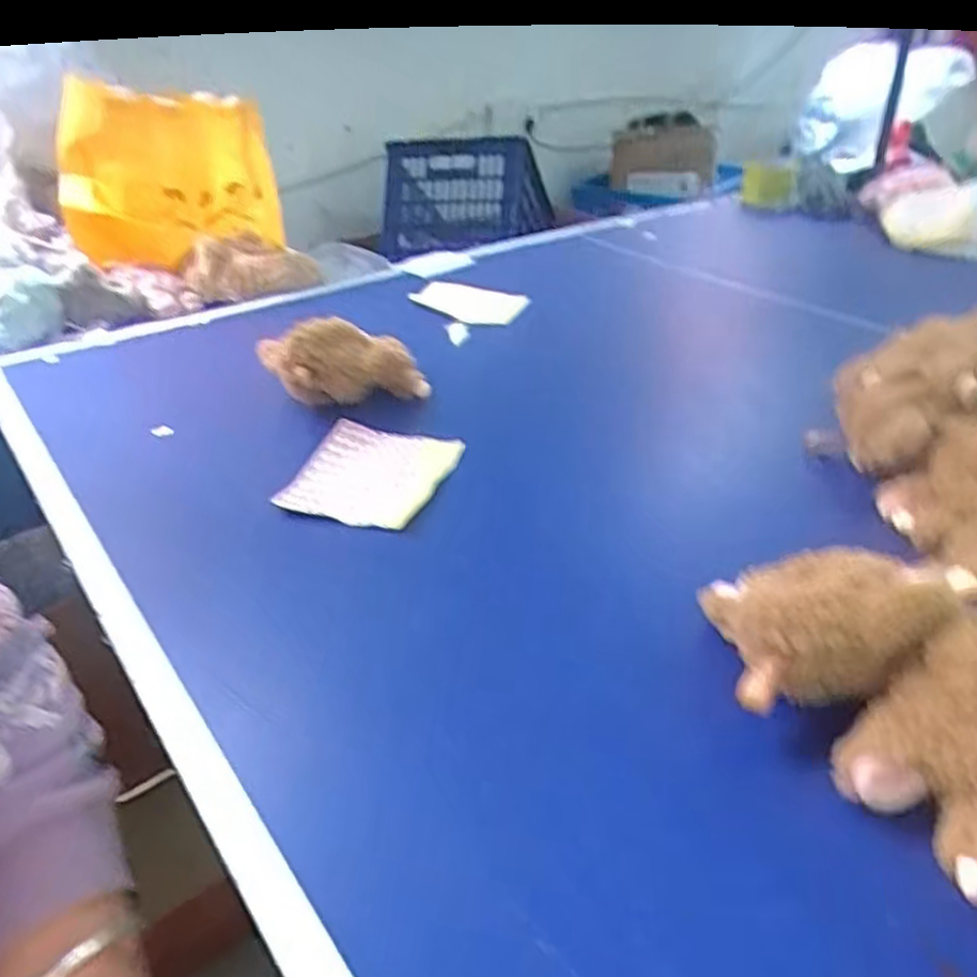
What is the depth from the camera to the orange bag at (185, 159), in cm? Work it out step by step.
Edge pixels: (57, 171), (274, 171)
Actual size across the view ≈ 24.3 cm
Apparent size = 274 - 57 = 217 px
Focal length ≈ 760 px
Distance from the camera = focal length × actual size / apparent size = 760 × 24.3 / 217 = 85.1 cm
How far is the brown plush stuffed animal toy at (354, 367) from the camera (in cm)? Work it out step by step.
Edge pixels: (259, 360), (415, 360)
Actual size across the view ≈ 12.7 cm
Apparent size = 415 - 259 = 156 px
Distance from the camera = focal length × actual size / apparent size = 760 × 12.7 / 156 = 61.9 cm
